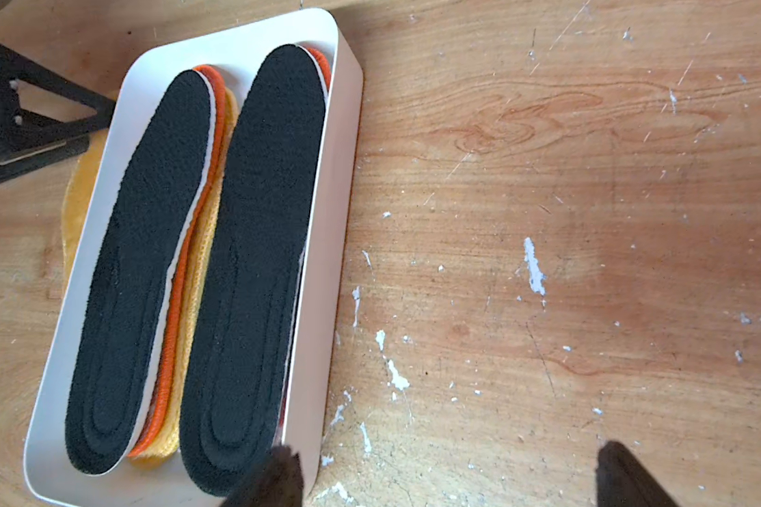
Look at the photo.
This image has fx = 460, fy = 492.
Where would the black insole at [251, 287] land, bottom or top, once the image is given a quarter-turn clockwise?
Top.
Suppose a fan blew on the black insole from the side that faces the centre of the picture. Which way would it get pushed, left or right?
Left.
